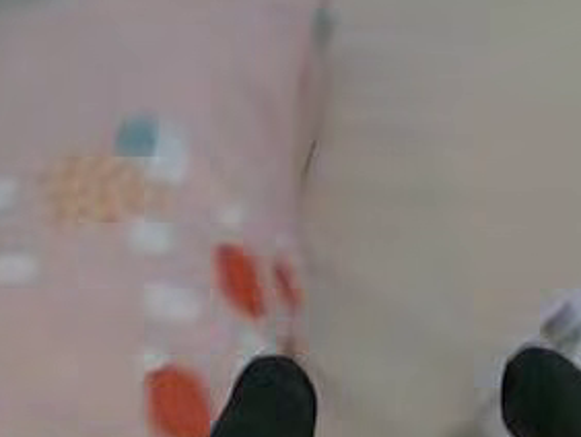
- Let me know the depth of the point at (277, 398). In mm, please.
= 91
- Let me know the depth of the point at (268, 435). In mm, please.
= 85
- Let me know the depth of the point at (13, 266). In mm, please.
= 333
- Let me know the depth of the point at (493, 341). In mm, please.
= 397
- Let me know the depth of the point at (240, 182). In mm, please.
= 400
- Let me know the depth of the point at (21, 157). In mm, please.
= 395
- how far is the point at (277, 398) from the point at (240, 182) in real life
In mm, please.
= 312
